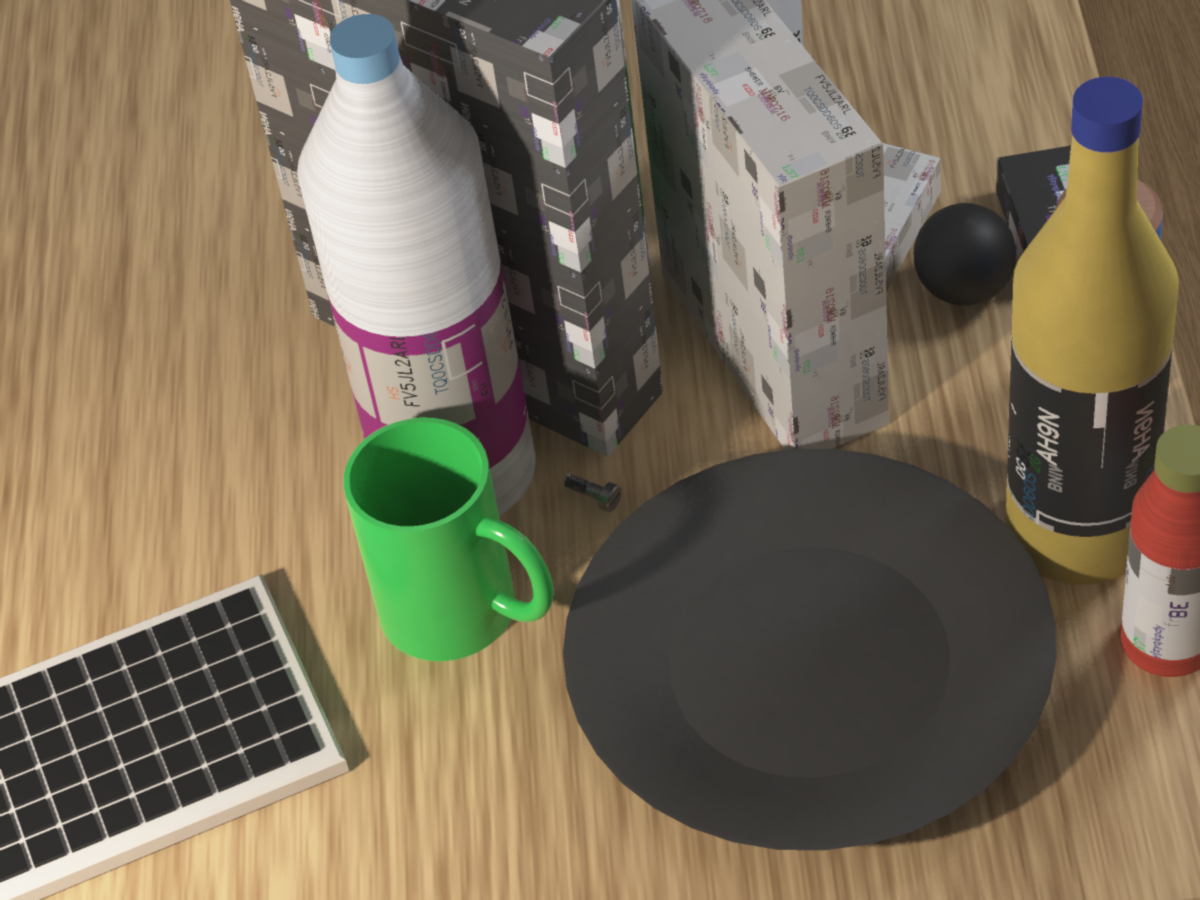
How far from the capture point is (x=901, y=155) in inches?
60.79

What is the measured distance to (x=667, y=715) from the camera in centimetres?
134.2

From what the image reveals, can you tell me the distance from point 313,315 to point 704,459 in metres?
0.25

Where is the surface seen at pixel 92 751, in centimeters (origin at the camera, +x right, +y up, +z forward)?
(-25.4, -15.1, 134.9)

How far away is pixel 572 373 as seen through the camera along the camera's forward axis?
1420 millimetres

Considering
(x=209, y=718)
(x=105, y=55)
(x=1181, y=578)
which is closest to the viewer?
(x=1181, y=578)

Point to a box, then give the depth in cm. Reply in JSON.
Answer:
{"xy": [768, 214], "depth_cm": 131.3}

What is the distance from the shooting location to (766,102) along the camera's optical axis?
132.0 cm

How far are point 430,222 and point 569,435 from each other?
23.3 centimetres

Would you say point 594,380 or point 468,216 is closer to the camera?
point 468,216

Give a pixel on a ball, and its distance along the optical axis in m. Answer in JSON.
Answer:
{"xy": [964, 254], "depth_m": 1.463}

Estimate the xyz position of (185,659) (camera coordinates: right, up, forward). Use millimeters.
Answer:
(-212, -107, 1379)

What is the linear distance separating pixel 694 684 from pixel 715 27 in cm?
33.1

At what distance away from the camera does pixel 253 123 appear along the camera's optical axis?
1.66 metres

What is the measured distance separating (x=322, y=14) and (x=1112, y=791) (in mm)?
539

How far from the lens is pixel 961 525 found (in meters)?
1.39

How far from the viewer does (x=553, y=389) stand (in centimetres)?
144.4

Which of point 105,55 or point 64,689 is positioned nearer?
point 64,689

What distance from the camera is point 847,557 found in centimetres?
139.7
